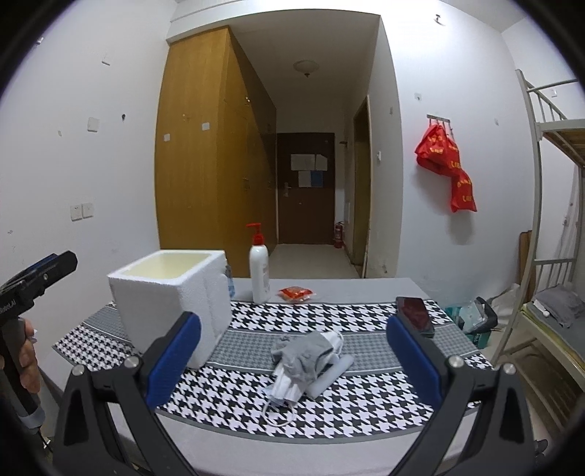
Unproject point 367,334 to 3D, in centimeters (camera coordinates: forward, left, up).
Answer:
(41.5, -15.2, -17.3)

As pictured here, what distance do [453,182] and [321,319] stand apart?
1393 mm

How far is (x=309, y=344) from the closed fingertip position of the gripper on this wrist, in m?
0.200

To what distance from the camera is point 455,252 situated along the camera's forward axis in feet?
4.407

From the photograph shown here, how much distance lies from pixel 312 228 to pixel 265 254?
360.8 cm

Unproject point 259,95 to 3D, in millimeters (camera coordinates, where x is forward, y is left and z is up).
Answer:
(2350, 434, 1963)

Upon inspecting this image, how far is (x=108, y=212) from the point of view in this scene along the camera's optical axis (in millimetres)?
1056

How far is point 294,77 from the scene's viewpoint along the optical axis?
232.7 cm

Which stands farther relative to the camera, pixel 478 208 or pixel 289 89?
pixel 289 89

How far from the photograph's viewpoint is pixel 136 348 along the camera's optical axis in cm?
32.6

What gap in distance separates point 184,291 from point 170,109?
1.807 m

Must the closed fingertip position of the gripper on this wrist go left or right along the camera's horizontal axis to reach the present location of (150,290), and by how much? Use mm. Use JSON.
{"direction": "left", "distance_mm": 213}

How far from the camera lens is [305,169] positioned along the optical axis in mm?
3832

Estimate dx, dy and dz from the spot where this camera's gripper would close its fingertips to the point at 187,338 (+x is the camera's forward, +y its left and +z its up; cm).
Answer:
(-3.9, 5.0, -0.5)

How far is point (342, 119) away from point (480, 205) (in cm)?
308.0

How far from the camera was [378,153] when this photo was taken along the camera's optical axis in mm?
1752

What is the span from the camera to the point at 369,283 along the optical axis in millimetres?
658

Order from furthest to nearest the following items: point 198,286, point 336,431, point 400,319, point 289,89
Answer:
point 289,89
point 198,286
point 336,431
point 400,319

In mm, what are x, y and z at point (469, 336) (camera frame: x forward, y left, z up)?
(1111, -1228, -607)

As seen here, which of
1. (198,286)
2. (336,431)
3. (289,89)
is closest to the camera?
(336,431)

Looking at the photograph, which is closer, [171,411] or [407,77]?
[171,411]

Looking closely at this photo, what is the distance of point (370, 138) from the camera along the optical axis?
1.943 meters

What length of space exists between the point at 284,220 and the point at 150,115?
3034mm

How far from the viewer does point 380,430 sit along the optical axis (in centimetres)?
20.1

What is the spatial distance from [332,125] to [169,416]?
424.3cm

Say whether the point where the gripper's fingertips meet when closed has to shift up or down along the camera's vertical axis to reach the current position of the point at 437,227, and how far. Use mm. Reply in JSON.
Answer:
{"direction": "up", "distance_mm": 188}

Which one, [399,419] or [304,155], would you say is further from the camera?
[304,155]
